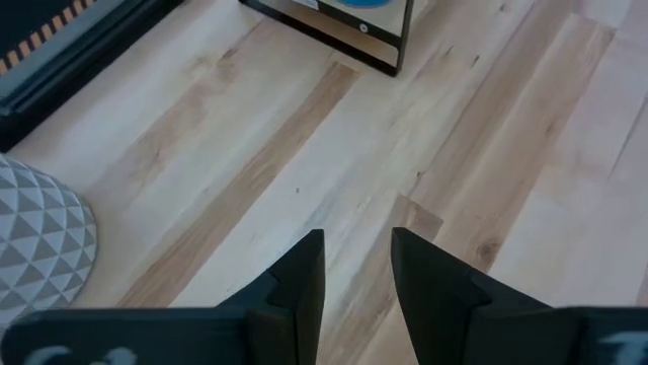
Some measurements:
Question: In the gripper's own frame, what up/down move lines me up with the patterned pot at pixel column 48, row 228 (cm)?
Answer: Down: 4.5 cm

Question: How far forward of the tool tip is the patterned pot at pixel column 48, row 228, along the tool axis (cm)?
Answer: 9.6 cm

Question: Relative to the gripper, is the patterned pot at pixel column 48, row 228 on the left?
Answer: Yes

